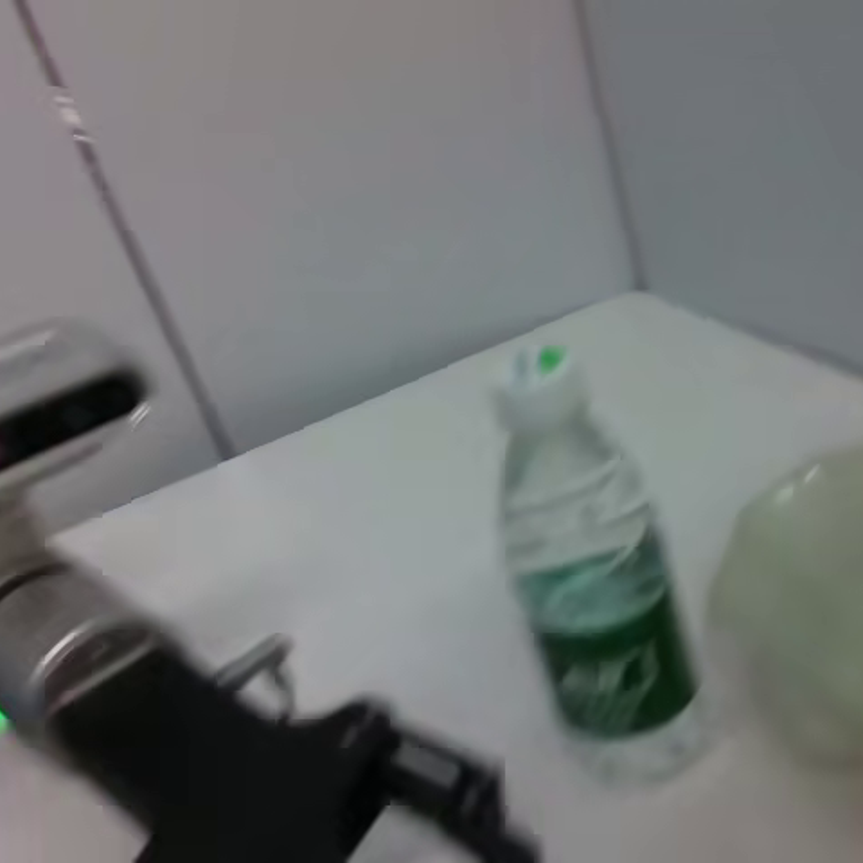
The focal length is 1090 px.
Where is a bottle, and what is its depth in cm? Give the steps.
Position in the image: (596, 576)
Endpoints: (510, 584), (662, 546)
Size in the image = sqrt((662 - 510)^2 + (584 - 546)^2) = 157 px
Physical size: about 5.7 cm
Distance = focal length * physical size / size in the image = 1090 * 5.7 / 157 = 39.6 cm
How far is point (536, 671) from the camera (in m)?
0.502
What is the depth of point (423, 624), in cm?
55.7
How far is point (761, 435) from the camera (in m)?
0.640
